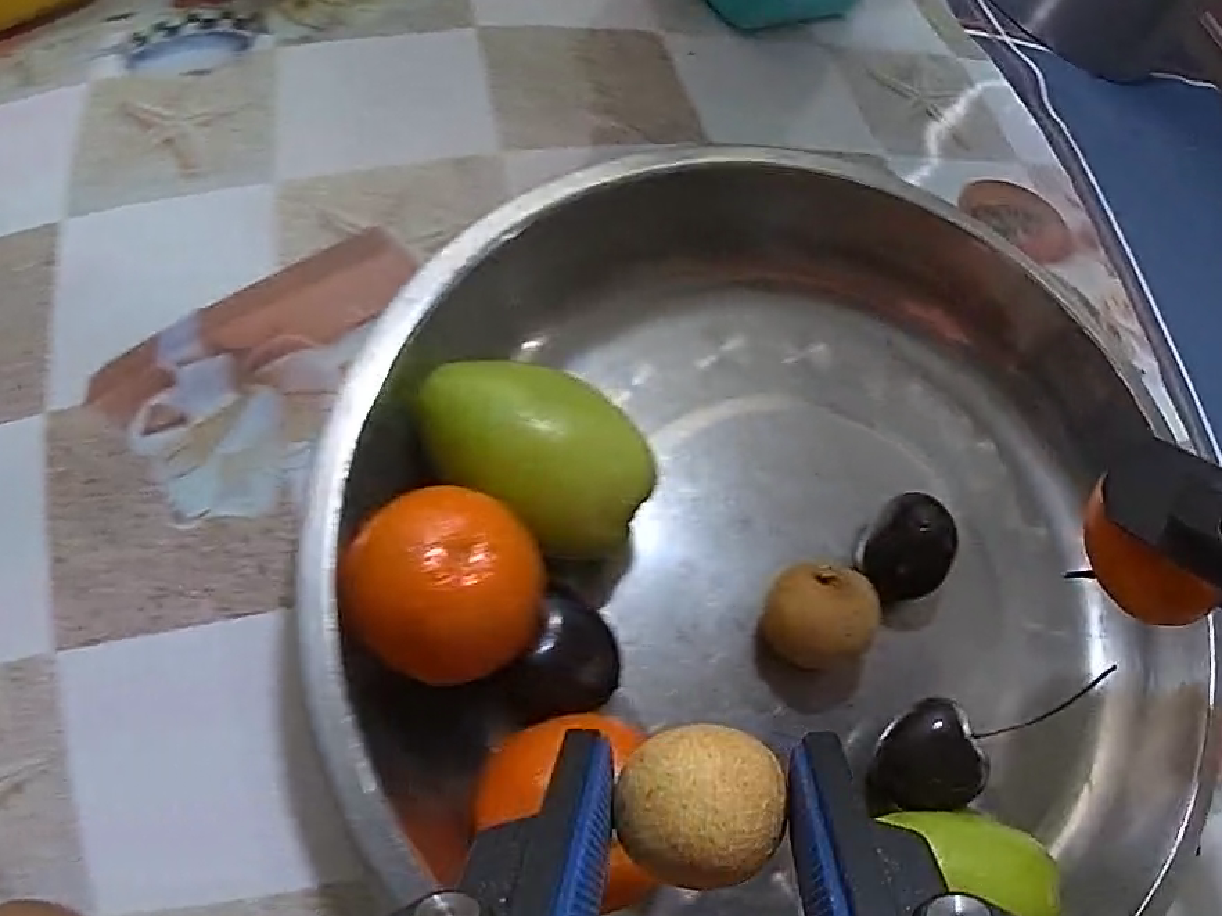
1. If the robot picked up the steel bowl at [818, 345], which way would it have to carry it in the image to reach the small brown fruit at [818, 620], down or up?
down
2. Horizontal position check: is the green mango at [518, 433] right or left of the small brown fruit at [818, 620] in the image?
left
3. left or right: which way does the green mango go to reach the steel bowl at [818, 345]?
right
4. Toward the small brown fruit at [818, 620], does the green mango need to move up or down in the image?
down
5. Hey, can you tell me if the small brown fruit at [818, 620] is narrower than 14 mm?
no
